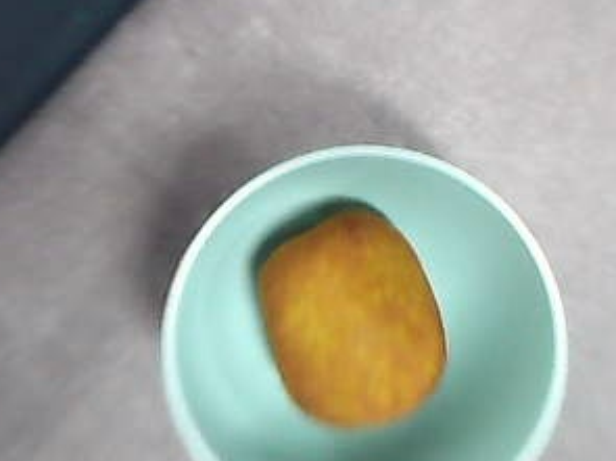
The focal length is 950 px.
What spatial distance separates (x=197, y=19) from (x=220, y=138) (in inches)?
1.67

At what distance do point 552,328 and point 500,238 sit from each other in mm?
32

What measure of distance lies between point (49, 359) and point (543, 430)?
168mm

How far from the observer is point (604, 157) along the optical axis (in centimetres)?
34.3

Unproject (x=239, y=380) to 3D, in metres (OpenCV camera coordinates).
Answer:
(-0.023, 0.051, 0.316)

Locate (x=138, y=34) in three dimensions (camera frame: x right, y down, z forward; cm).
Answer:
(-5.9, -6.8, 33.8)

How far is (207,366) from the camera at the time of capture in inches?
11.90

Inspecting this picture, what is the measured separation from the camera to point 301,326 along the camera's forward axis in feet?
0.96

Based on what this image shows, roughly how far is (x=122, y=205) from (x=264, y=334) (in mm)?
68

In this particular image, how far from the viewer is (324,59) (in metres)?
0.34

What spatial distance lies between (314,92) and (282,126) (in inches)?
0.64

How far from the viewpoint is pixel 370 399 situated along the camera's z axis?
0.968 feet

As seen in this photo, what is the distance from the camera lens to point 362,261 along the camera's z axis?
0.29 metres

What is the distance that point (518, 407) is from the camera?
0.29m

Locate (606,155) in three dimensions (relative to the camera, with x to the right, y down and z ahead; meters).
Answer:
(0.107, -0.027, 0.343)

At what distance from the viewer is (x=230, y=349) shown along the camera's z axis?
0.32 metres

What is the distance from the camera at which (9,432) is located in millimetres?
326
